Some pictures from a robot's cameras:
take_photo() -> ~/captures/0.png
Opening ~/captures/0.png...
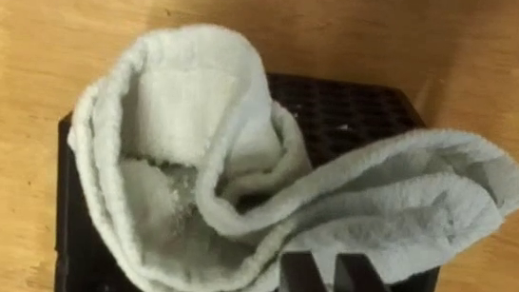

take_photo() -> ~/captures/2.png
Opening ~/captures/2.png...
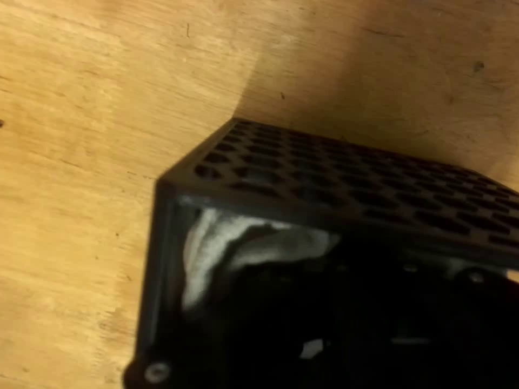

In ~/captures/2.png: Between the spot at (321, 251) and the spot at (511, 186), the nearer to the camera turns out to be the spot at (321, 251).
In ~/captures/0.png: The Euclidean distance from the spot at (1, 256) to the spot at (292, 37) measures 208mm.
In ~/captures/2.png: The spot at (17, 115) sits 217mm from the camera.
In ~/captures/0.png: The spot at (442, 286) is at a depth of 389mm.
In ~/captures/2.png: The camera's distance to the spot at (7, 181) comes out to 228mm.
